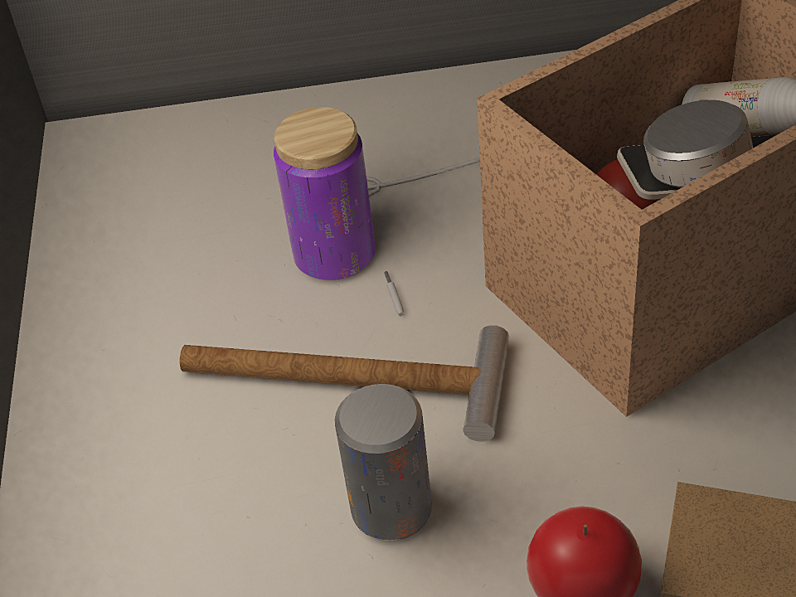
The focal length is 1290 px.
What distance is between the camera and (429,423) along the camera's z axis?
1106 millimetres

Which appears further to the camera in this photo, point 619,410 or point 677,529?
point 619,410

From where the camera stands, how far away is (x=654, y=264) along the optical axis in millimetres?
979

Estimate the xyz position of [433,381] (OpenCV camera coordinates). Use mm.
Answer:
(30, 72, 1112)

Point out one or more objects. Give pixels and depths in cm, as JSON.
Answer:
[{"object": "jar", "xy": [324, 192], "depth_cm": 115.2}, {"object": "can", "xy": [384, 461], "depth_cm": 94.8}]

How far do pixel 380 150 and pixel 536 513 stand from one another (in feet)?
1.608

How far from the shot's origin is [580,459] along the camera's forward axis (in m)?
1.066

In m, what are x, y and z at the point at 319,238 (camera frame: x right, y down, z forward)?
(-0.073, -0.056, 1.192)

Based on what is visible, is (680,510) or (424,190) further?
(424,190)

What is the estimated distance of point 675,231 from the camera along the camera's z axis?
96.9cm

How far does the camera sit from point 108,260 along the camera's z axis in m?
1.284

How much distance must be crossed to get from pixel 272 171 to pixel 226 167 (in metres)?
0.051

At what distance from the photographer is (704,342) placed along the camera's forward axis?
1.097 m

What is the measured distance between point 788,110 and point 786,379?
0.757 ft

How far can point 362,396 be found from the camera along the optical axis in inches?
38.31

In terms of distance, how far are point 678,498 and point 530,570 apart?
146 mm

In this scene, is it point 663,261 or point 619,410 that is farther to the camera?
point 619,410

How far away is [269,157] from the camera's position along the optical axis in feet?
4.517
